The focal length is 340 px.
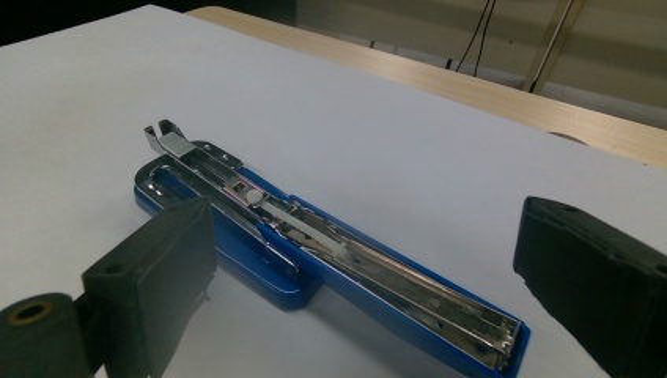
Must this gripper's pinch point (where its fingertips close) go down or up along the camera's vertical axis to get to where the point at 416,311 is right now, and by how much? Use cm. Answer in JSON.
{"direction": "down", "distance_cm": 3.7}

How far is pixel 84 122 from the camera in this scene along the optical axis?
0.891ft

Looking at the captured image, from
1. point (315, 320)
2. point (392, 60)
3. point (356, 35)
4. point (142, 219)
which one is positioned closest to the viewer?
point (315, 320)

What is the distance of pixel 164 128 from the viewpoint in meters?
0.200

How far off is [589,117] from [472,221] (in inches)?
8.43

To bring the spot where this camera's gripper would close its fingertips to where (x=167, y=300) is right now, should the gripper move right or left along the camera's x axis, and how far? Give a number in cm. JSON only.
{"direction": "left", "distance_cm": 4.2}

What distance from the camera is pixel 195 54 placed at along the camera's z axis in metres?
0.364

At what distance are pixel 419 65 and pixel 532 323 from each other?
314 mm

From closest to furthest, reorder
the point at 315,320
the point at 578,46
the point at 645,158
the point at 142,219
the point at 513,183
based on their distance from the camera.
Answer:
the point at 315,320 → the point at 142,219 → the point at 513,183 → the point at 645,158 → the point at 578,46

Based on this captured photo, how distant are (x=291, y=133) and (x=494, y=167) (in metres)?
0.147

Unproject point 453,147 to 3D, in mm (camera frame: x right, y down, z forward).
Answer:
(87, -30, 247)

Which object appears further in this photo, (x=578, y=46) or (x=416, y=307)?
(x=578, y=46)

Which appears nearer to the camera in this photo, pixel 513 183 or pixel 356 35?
pixel 513 183

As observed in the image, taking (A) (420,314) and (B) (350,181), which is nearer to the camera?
(A) (420,314)

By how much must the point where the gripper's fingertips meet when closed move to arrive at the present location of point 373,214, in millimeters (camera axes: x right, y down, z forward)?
(15, 9, 88)

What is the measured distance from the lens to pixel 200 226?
8.1cm

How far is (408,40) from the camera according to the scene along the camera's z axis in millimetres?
1379

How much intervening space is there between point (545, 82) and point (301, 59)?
121.3 cm

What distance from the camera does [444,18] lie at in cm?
126.0

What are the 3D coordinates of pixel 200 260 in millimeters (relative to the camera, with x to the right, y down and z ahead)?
(-31, 17, 81)

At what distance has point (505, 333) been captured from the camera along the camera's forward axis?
0.111m

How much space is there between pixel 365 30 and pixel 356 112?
1331mm

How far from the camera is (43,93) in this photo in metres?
0.305

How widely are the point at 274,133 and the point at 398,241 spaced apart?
0.130 meters

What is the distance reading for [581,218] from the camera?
0.256 feet

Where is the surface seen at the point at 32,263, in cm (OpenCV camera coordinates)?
(-15.7, 3.9, 17.7)

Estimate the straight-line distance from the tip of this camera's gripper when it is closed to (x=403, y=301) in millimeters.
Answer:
41
